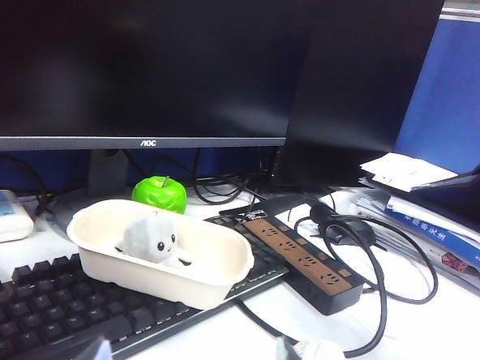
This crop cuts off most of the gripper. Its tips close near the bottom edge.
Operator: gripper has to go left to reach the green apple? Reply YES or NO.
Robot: YES
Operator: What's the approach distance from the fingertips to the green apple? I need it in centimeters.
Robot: 39.1 centimetres
